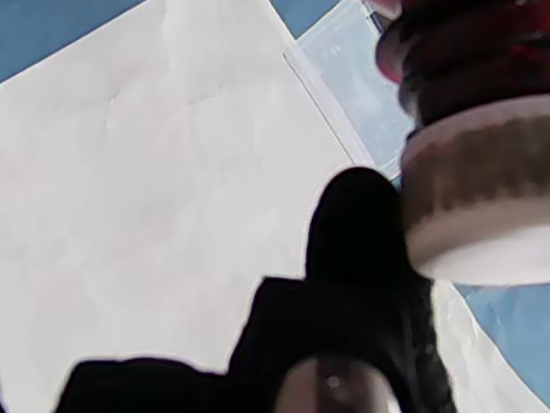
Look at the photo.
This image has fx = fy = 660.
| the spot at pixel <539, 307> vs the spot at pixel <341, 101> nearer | The spot at pixel <341, 101>. |
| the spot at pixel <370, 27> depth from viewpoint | 936 millimetres. |
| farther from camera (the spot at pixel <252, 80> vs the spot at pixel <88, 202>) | The spot at pixel <252, 80>. |
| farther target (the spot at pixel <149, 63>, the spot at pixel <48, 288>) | The spot at pixel <149, 63>. |
